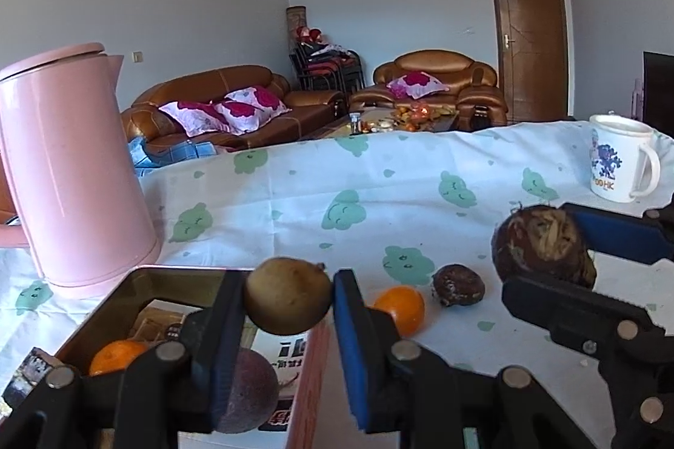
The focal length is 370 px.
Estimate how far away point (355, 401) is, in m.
0.073
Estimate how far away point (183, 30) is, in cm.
305.0
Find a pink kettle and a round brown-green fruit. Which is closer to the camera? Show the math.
Pink kettle: pixel (85, 225), depth ~ 30.2 cm
Round brown-green fruit: pixel (286, 293), depth ~ 10.4 cm
Compare the depths: 10.4 < 30.2
Closer: round brown-green fruit
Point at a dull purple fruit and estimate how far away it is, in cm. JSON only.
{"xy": [253, 400], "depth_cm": 15.6}
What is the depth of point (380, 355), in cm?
7.7
